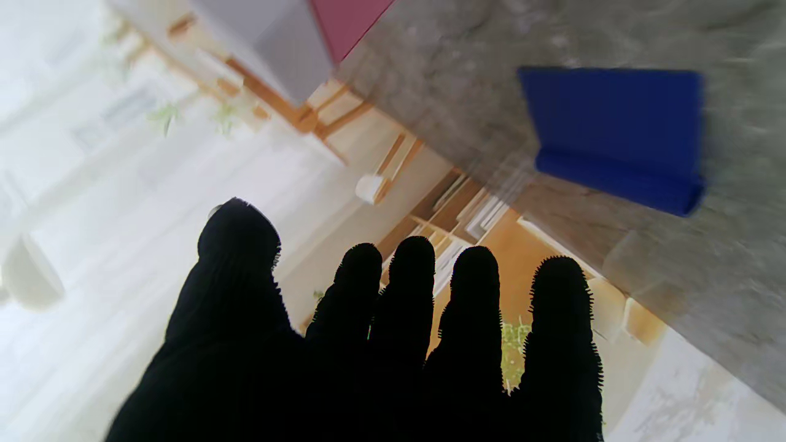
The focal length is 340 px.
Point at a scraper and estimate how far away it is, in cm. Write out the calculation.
Pixel: (613, 132)
Opposite edges: (539, 139), (701, 144)
Size in the image = √((701 − 539)² + (144 − 139)²) = 162 px
Actual size ≈ 10.8 cm
Depth = focal length × actual size / size in the image = 340 × 10.8 / 162 = 22.7 cm
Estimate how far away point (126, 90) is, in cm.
62.5
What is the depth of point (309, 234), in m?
0.50
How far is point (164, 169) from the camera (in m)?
0.55
